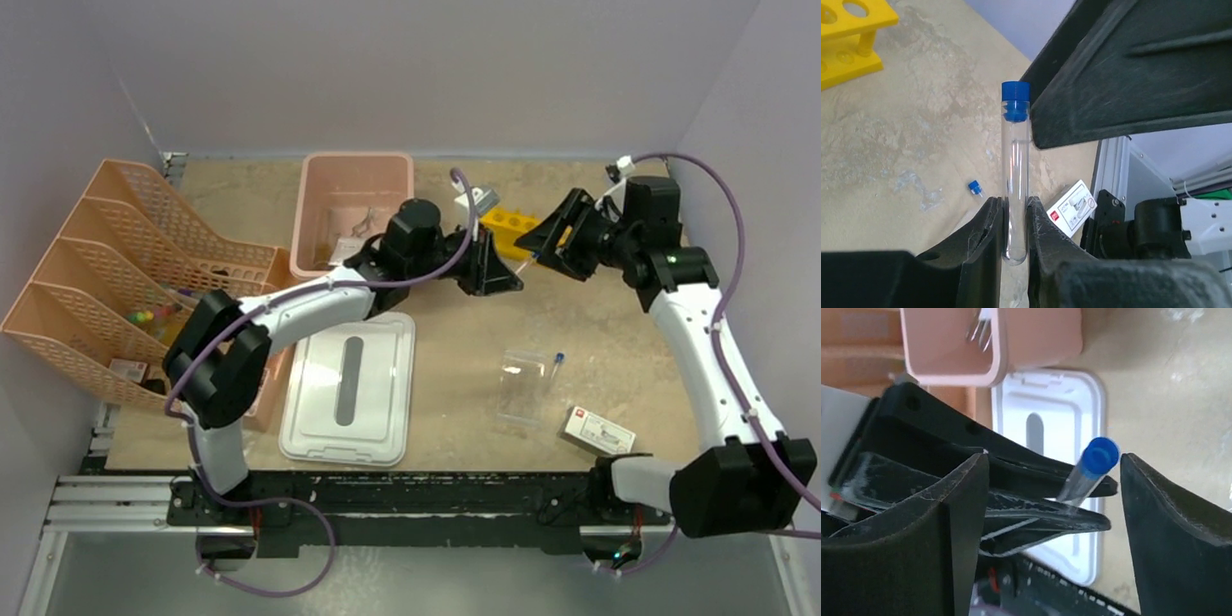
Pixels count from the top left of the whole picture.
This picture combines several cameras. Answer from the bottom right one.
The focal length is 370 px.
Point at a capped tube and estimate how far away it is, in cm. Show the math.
Pixel: (1089, 466)
Endpoints: (1076, 464), (1100, 482)
Span in the image = √((1100 - 1076)² + (482 - 464)²) = 30 px
Actual span ≈ 1.2 cm
Depth = focal length · actual span / span in the image = 370 · 1.2 / 30 = 14.8 cm
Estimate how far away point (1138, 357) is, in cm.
39.9
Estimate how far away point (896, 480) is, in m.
0.164
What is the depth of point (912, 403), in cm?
18.3
